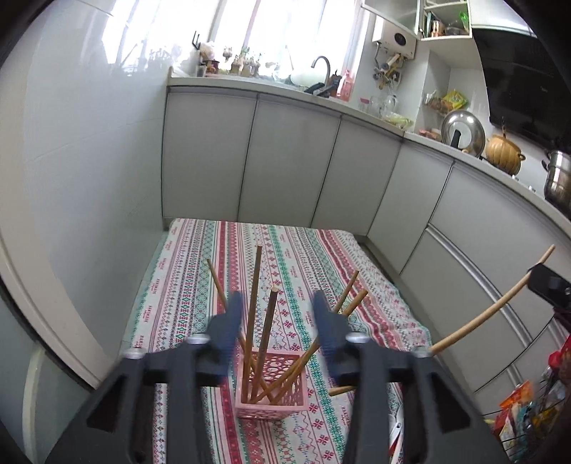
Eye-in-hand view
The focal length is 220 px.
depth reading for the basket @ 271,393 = 9.3 inches
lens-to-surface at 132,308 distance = 26.1 inches
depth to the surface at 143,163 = 26.6 inches
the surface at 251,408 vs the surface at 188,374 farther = the surface at 251,408
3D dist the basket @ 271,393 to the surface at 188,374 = 9.3 inches
